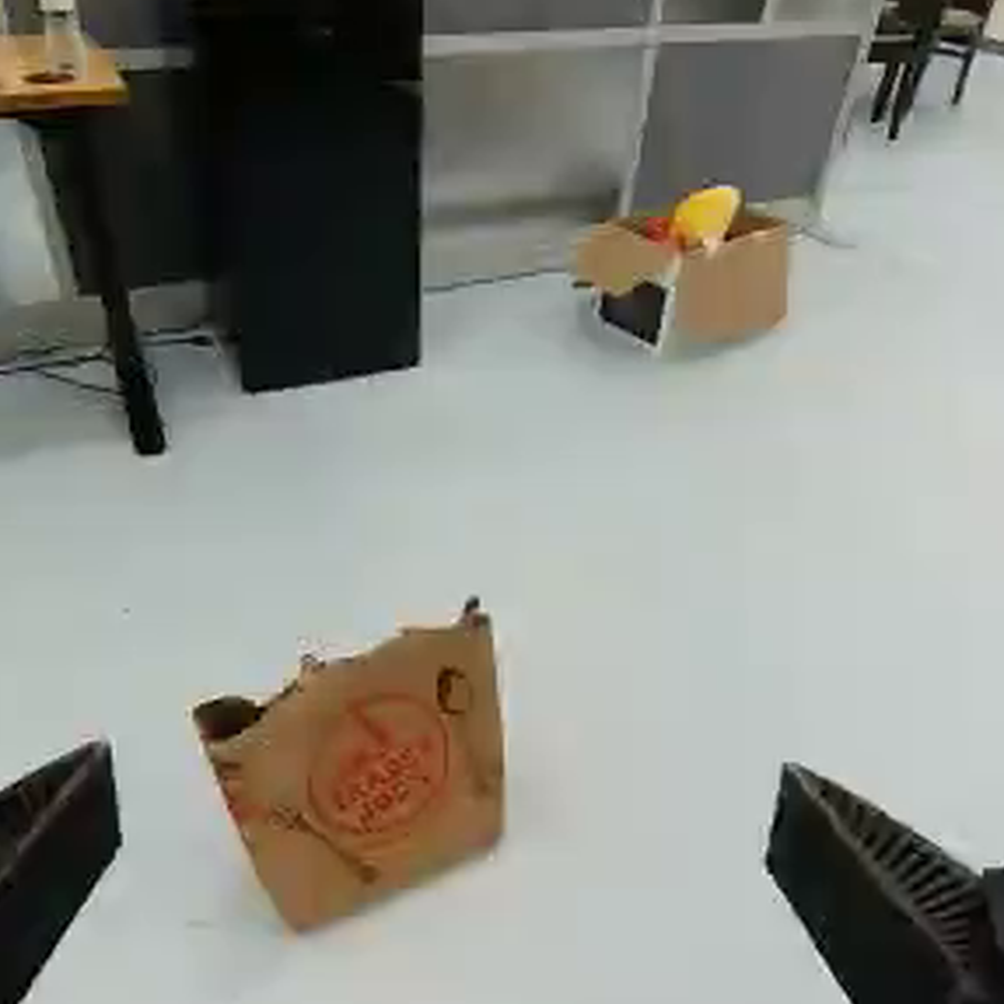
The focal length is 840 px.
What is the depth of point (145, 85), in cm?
176.1
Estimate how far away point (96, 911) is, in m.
0.979
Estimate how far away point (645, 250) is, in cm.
200.0
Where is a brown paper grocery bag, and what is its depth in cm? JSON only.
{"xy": [358, 781], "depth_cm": 92.7}
